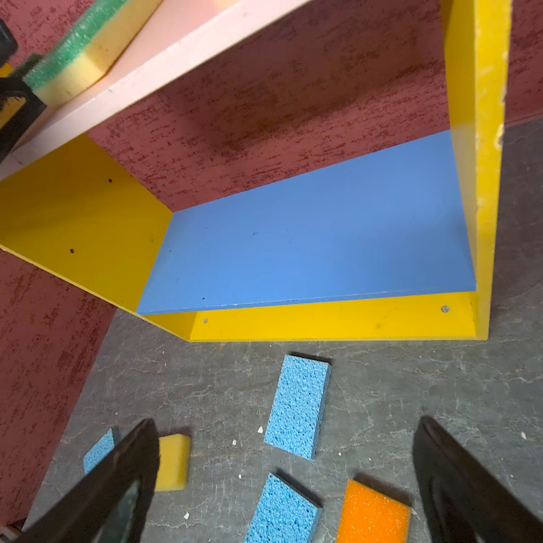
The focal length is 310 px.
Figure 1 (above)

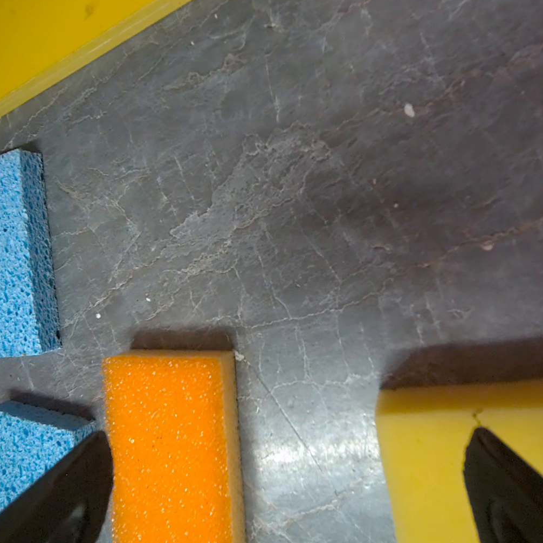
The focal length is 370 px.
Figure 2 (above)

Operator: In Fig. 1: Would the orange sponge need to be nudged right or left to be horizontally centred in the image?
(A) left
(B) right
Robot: A
